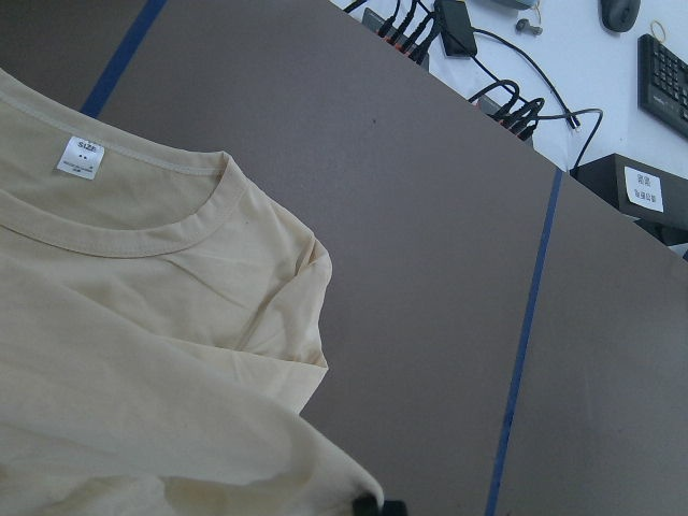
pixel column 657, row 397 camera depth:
22 inches
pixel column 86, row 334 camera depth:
9 inches
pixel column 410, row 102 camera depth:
18 inches
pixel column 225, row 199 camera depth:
14 inches
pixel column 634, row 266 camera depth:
22 inches
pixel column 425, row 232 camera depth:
17 inches
